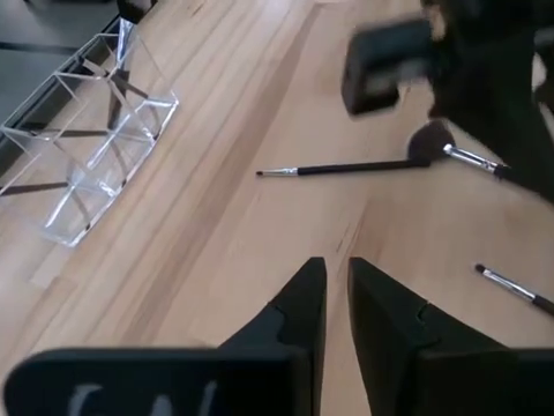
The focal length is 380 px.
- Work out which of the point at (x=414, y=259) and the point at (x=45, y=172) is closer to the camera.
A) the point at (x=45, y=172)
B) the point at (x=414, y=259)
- B)
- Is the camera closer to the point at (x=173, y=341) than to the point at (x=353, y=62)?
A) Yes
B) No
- B)
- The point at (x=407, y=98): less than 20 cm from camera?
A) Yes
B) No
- B)
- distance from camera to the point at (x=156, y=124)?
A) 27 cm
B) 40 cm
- B)
